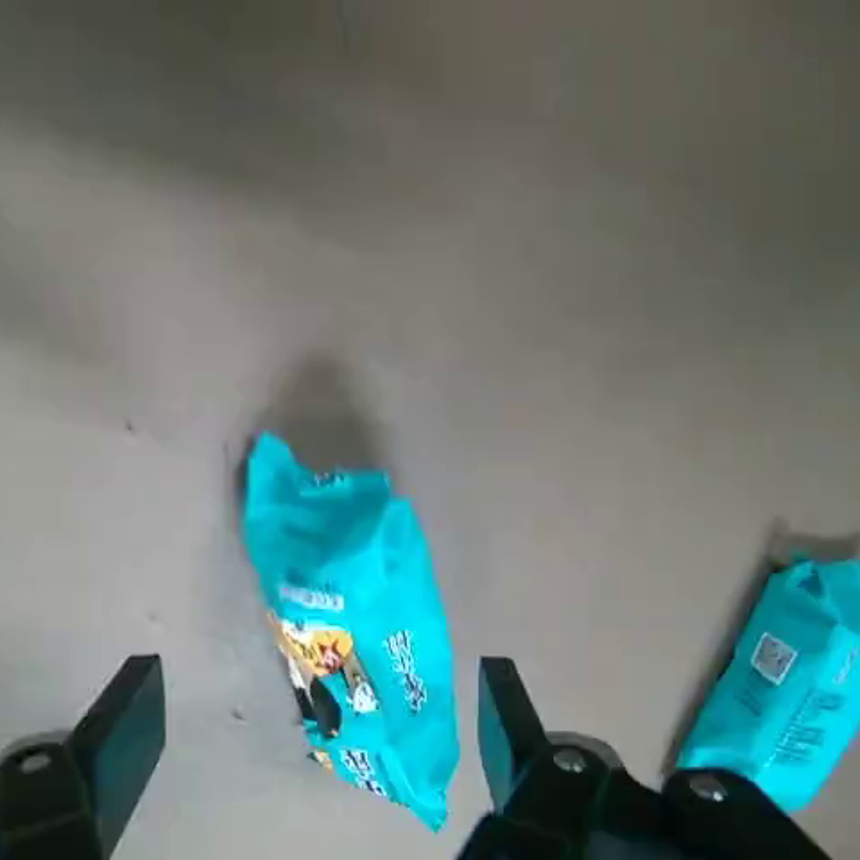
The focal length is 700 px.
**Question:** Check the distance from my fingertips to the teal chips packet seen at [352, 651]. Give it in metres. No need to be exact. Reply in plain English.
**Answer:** Distance from the fingertips to the teal chips packet seen at [352, 651]: 0.04 meters.

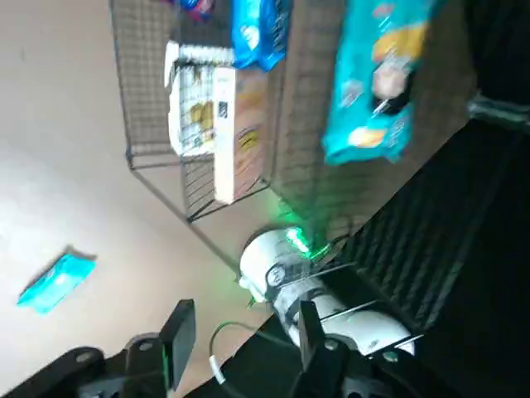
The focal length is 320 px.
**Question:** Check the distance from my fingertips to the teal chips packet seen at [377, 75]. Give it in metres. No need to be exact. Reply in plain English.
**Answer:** Distance from the fingertips to the teal chips packet seen at [377, 75]: 0.14 meters.

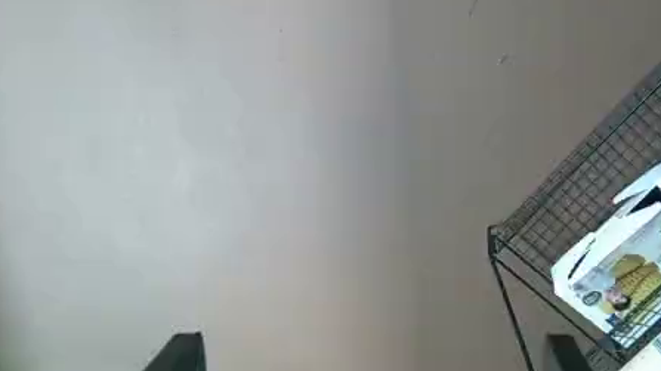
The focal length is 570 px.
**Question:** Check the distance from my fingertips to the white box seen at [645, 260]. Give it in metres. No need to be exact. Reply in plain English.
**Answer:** Distance from the fingertips to the white box seen at [645, 260]: 0.43 meters.

